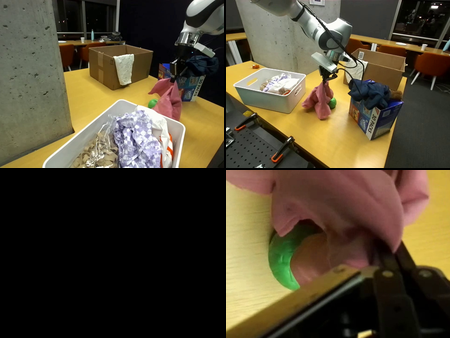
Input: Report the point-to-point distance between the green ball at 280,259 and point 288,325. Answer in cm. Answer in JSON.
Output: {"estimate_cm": 25.5}
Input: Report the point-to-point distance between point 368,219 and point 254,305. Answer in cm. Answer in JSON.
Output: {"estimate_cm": 28.8}
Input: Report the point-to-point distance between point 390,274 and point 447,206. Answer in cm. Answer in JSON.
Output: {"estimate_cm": 35.4}
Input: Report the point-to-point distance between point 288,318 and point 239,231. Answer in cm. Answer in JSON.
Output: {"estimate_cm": 29.5}
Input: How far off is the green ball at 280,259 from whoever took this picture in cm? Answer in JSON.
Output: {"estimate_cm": 34.7}
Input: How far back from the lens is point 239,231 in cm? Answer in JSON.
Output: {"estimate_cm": 37.2}
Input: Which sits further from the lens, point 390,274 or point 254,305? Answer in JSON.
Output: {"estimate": "point 254,305"}
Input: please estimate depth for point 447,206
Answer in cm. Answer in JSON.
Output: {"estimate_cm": 44.5}
